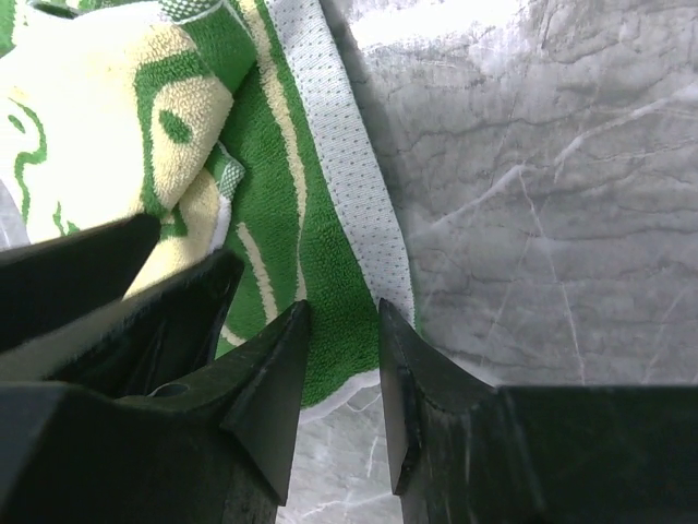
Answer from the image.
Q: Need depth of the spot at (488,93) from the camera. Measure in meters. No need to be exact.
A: roughly 0.11 m
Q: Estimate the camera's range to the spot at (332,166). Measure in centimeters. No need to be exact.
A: roughly 13 cm
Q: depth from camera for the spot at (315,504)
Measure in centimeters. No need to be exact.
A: roughly 24 cm
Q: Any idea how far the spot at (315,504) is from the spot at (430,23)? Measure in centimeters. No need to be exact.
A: roughly 24 cm
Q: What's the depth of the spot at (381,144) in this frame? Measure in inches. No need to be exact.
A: roughly 5 in
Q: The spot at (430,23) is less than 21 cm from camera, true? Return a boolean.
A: true
